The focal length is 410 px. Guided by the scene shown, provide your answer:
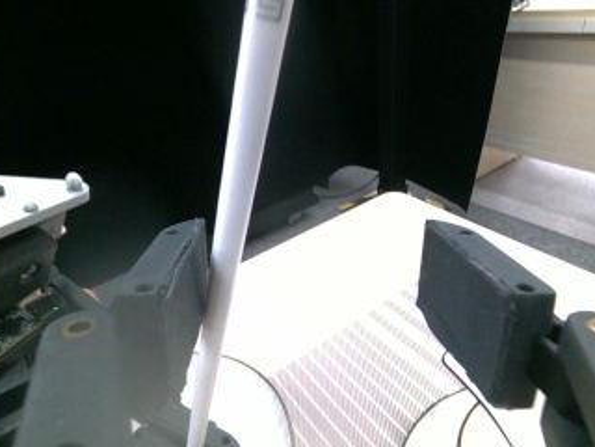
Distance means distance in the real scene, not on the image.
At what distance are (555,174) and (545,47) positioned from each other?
75.3cm

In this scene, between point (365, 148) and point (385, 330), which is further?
point (365, 148)

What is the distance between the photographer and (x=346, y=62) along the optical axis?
4.918 ft

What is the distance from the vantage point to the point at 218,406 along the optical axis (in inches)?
12.91

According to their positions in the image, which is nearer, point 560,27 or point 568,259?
point 560,27

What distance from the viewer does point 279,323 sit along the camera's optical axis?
417 millimetres

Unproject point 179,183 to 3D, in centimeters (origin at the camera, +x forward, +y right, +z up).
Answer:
(129.7, -38.5, 13.0)

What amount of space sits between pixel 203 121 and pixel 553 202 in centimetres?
145.2

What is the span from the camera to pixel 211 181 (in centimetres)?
135.9

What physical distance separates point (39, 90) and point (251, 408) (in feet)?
3.356

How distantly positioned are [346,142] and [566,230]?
0.888 meters

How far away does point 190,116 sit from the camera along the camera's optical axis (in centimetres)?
122.3

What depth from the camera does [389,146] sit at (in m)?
1.608

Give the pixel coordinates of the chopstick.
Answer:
(244, 203)

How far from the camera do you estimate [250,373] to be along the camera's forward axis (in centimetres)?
32.1

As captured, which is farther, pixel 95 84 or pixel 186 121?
pixel 186 121

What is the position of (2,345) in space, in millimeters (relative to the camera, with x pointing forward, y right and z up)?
(140, -106, -44)

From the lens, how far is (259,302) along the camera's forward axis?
447 millimetres
